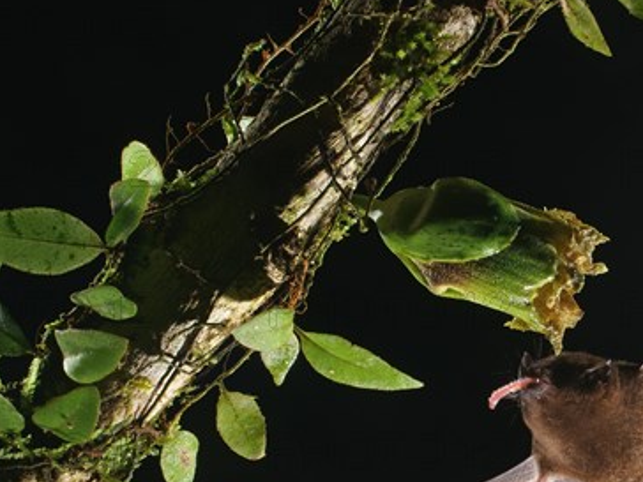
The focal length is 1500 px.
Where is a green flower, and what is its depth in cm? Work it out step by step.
Pixel: (491, 251)
Edge pixels: (371, 203), (582, 285)
Span in the image = sqrt((582 - 371)^2 + (285 - 203)^2) = 226 px
Physical span: about 5.7 cm
Depth = focal length * physical span / span in the image = 1500 * 5.7 / 226 = 37.8 cm
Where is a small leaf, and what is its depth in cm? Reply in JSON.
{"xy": [29, 239], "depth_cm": 35.7}
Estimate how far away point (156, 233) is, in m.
0.387
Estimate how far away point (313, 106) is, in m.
0.382
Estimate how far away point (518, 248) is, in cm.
37.4
